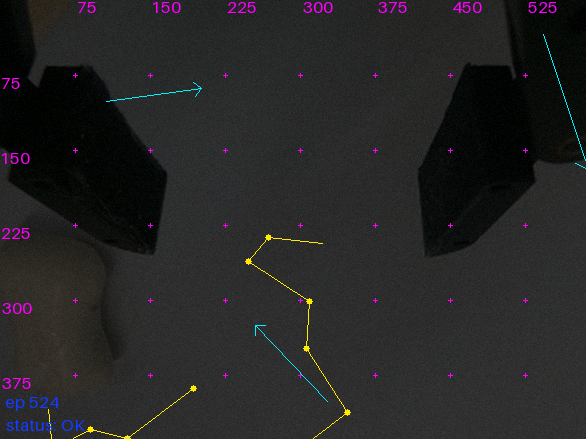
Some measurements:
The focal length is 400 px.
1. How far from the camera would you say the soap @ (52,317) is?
about 0.199 metres
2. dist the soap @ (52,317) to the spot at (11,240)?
about 0.042 metres
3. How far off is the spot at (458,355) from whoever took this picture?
about 0.213 metres
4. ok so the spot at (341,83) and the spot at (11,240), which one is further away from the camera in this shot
the spot at (11,240)
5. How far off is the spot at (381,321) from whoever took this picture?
about 0.211 metres
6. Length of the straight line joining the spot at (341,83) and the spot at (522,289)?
about 0.136 metres
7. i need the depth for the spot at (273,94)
about 0.175 metres
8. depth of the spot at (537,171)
about 0.171 metres
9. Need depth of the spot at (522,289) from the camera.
about 0.193 metres
